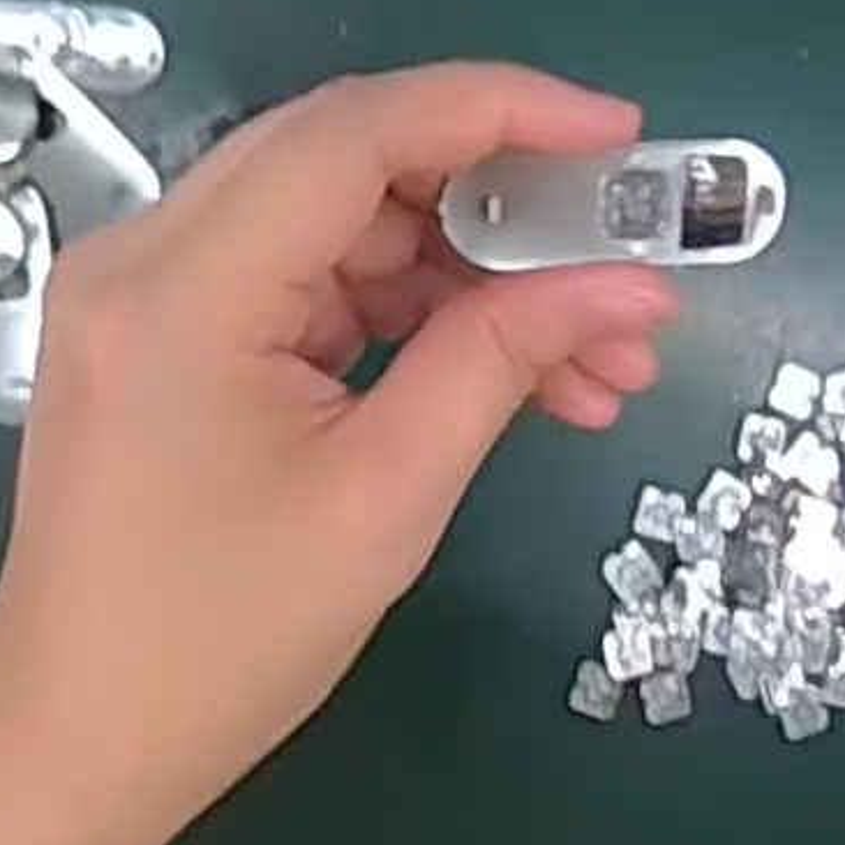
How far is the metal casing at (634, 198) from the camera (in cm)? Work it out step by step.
Edges: (438, 215), (786, 198)
True span ≈ 5.3 cm
Apparent span = √((786 - 438)² + (215 - 198)²) = 348 px
Focal length ≈ 1580 px
Depth = focal length · true span / apparent span = 1580 · 5.3 / 348 = 24.1 cm
